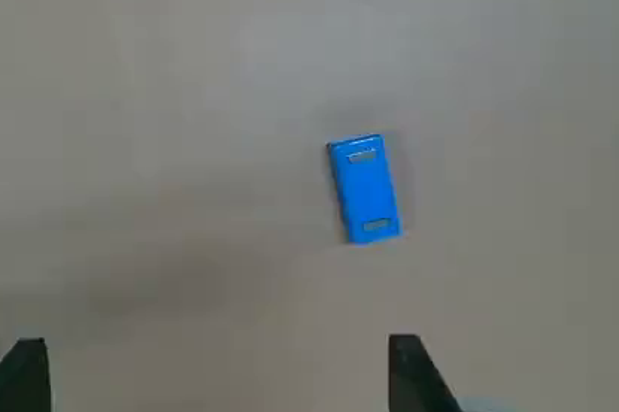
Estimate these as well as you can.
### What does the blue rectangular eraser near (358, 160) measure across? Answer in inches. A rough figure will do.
2in.

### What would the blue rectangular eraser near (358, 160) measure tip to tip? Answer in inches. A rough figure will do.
4in.

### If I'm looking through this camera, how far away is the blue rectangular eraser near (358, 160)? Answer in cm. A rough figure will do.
60cm.

